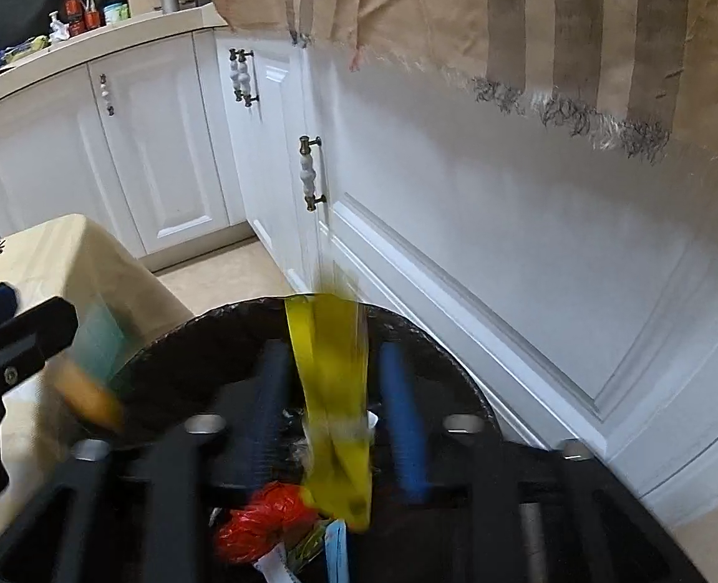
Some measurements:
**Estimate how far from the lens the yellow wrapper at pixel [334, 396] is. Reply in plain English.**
10.7 cm from the camera.

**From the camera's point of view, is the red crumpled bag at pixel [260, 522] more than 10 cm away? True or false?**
true

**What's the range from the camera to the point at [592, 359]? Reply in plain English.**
Roughly 24.7 cm.

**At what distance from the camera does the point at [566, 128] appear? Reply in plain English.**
The point at [566, 128] sits about 15.3 cm away.

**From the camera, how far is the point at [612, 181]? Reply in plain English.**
18.3 cm, roughly.

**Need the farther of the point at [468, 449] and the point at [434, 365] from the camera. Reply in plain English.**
The point at [434, 365] sits farther back.

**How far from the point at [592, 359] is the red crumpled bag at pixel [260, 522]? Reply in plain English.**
About 27.1 cm.

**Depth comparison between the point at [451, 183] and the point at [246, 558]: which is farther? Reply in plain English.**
It would be the point at [451, 183].

